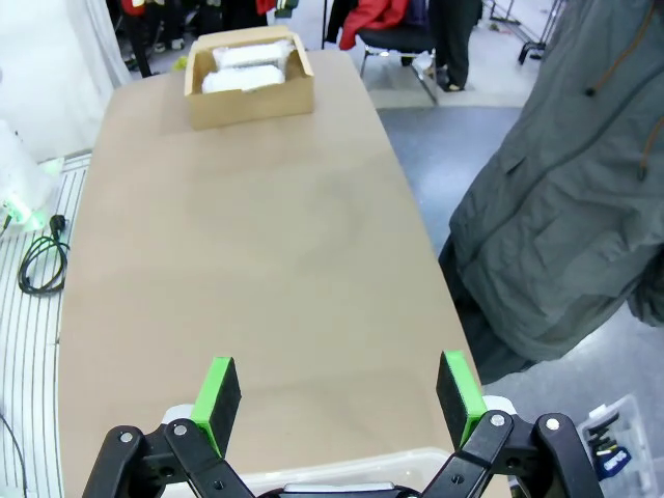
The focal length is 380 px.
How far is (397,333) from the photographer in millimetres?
501

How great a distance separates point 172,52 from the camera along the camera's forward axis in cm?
238.3

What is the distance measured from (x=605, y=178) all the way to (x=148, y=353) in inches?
24.60

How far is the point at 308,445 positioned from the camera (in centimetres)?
42.2

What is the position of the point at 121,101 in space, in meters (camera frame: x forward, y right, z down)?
(0.748, -0.501, -0.369)

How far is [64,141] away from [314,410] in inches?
80.22

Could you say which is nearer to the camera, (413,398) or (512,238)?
(413,398)

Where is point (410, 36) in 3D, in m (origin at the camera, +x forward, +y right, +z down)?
(1.824, 0.429, -1.218)

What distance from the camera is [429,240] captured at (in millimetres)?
577

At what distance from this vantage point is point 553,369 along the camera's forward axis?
138.2 centimetres

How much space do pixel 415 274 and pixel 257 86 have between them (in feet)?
1.437

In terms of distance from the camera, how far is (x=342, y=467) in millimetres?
324

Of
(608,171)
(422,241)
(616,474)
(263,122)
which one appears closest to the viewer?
(608,171)

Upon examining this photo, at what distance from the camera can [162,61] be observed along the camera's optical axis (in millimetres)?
2315

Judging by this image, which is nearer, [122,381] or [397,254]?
[122,381]

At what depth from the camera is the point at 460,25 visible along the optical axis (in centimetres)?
187.5

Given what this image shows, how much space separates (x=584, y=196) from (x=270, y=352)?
447 mm

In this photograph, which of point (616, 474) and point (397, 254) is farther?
point (616, 474)

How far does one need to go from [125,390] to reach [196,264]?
0.706 feet

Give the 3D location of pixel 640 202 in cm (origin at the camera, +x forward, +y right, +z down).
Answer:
(31.5, 33.9, -5.9)

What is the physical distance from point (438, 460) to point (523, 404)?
1237 mm

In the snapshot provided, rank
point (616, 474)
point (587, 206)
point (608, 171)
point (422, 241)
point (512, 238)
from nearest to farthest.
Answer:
point (608, 171) < point (587, 206) < point (512, 238) < point (422, 241) < point (616, 474)

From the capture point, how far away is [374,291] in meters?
0.532
